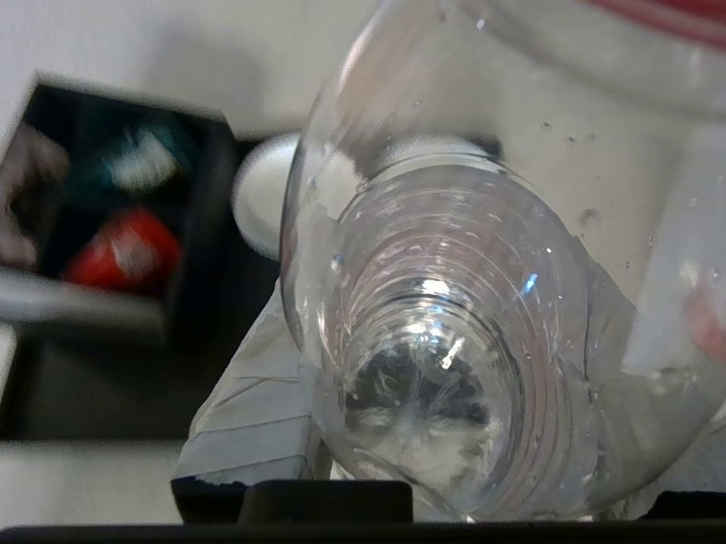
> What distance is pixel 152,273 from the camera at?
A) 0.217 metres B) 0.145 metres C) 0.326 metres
C)
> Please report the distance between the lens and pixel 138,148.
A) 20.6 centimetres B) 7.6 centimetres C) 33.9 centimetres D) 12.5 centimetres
C)
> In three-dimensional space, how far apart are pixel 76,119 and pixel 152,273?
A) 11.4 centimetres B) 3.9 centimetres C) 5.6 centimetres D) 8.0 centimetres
A)
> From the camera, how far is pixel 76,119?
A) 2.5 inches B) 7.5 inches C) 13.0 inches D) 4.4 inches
C)
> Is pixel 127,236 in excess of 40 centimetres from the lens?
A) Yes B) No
B)
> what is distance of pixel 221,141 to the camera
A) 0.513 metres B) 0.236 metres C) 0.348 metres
C)
